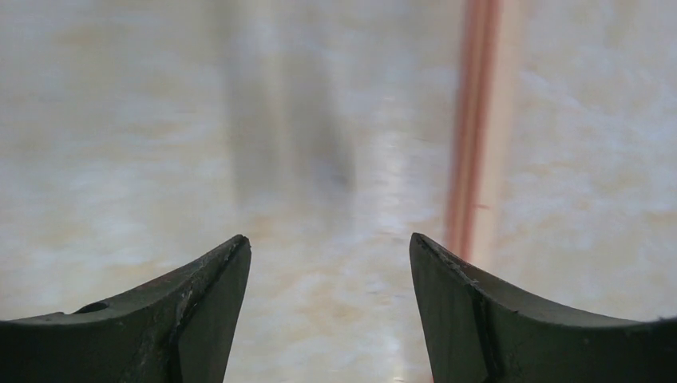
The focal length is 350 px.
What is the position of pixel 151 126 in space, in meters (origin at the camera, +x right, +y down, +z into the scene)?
(-0.101, -0.036, 0.185)

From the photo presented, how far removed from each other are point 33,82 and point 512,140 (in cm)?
26.4

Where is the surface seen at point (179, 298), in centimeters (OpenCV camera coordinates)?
(-3.8, 2.5, 8.2)

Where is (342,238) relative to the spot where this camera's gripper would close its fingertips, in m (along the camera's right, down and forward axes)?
(0.007, 0.008, 0.069)

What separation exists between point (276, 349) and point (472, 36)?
232 mm

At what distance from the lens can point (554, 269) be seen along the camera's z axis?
24.2cm

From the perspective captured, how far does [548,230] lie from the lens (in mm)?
232

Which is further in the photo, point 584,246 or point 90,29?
point 584,246

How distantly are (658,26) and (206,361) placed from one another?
0.28 metres

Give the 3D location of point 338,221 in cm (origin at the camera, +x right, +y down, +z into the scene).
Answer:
(0.0, 1.7, 21.4)

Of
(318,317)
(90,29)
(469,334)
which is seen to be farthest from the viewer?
(318,317)

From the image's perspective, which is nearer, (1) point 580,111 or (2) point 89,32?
(2) point 89,32

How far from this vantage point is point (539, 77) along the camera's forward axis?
20.0 centimetres

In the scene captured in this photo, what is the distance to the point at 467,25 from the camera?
0.19 meters

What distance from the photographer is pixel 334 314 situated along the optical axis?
0.769 ft

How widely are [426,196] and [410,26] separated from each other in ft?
0.32

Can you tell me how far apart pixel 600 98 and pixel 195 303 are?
9.65 inches

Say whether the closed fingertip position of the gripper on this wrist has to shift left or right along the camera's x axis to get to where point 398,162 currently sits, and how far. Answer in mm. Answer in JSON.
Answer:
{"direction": "right", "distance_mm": 40}

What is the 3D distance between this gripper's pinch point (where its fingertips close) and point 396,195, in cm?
7.7

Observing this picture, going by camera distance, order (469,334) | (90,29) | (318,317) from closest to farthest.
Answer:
(469,334), (90,29), (318,317)

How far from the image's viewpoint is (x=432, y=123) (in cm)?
20.1

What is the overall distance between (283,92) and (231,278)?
0.352 ft

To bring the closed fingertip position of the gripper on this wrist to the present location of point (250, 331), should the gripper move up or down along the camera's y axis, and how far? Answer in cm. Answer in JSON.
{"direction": "down", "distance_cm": 7.2}

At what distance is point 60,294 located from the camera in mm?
209

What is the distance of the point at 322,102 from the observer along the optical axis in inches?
7.53

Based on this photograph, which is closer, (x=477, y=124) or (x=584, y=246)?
(x=477, y=124)

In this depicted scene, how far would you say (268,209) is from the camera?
0.21 m
